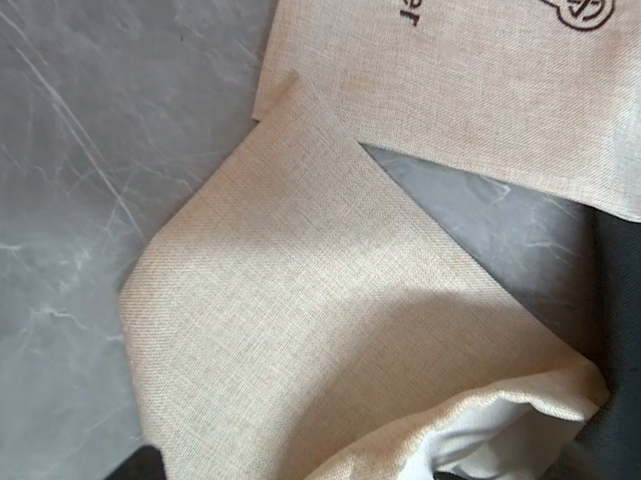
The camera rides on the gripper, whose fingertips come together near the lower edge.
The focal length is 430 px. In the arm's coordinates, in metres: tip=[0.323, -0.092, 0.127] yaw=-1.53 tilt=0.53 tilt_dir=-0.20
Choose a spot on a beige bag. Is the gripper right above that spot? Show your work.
Beige bag: at (534, 7)
Going straight down, the gripper lands at: (331, 355)
Offset right in the picture ≈ 0.104 m
Offset up in the picture ≈ 0.160 m
Picture right, in the arm's axes = (cos(yaw), sin(yaw)) = (cos(-1.53), sin(-1.53)) = (0.041, -0.999)
Picture up, in the arm's axes = (-sin(yaw), cos(yaw)) = (0.999, 0.041)
Move = offset right × picture right + offset up × picture up = 0.104 × (0.041, -0.999) + 0.160 × (0.999, 0.041) = (0.164, -0.097) m
Target = tip + move = (0.323, -0.092) + (0.164, -0.097) = (0.487, -0.189) m
Distance to move = √(0.164² + (-0.097)²) = 0.191 m
Lined up (within 0.02 m)? 0.191 ≥ 0.02, so no
